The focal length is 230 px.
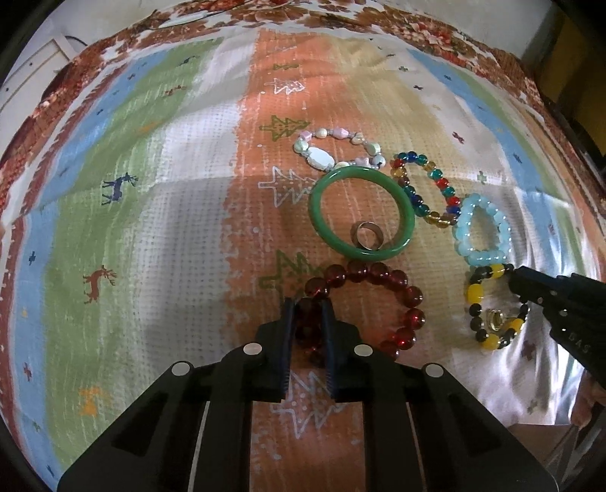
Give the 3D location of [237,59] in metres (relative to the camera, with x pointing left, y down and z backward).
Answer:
(0.096, -0.265, -0.232)

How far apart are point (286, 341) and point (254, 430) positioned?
0.059 metres

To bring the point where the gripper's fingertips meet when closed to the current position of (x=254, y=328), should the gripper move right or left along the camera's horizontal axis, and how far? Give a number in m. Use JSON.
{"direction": "left", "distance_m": 0.027}

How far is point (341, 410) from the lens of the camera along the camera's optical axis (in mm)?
100

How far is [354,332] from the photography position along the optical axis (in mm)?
89

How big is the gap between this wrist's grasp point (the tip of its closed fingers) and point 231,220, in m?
0.071

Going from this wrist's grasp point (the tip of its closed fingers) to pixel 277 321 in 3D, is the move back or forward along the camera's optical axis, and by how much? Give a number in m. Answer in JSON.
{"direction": "back", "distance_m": 0.034}

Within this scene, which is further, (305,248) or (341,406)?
(305,248)

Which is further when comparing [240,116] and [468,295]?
[240,116]

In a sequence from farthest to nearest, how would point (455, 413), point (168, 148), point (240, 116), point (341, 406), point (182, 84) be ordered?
1. point (182, 84)
2. point (240, 116)
3. point (168, 148)
4. point (341, 406)
5. point (455, 413)

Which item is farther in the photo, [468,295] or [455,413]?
[468,295]

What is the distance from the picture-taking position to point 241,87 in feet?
0.654

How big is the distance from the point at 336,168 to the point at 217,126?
0.110 meters

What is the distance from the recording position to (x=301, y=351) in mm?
111

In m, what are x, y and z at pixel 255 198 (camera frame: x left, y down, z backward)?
(0.034, -0.034, -0.147)

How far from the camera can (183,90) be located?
0.199 meters

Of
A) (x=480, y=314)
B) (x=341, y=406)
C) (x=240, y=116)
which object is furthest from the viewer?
(x=240, y=116)

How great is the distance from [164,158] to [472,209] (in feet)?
0.847

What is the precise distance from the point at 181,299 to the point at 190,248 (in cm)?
3.1

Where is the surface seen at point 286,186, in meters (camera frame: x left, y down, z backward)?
(0.014, -0.044, -0.154)

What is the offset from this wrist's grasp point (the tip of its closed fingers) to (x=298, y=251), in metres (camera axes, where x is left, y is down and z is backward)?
(0.005, -0.034, -0.006)

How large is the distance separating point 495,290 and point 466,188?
94 mm

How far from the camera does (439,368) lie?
0.063m

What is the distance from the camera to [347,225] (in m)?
0.146

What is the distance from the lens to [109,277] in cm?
11.2

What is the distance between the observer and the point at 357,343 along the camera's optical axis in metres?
0.083

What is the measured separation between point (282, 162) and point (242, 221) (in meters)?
0.057
